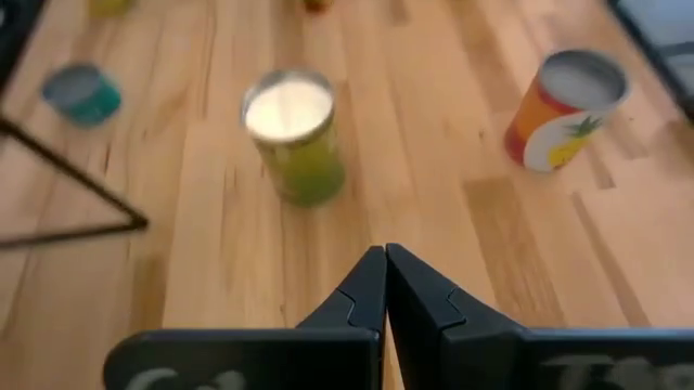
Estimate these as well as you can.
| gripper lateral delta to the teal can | Left by 29 cm. |
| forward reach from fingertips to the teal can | 28 cm. |
